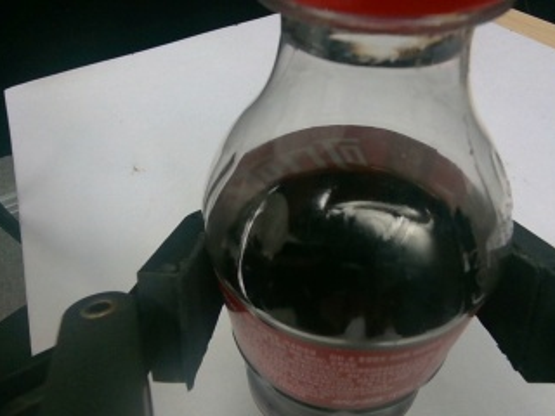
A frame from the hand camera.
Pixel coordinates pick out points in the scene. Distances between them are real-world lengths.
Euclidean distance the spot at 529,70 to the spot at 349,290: 37.3 centimeters.
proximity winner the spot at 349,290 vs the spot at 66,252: The spot at 349,290.
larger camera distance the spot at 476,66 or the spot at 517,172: The spot at 476,66.
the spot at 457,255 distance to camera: 6.7 centimeters.
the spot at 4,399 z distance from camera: 6.4 centimeters.
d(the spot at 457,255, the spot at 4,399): 8.0 centimeters.
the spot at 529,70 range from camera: 33.0 centimeters.
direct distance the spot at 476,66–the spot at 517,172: 14.9 centimeters.
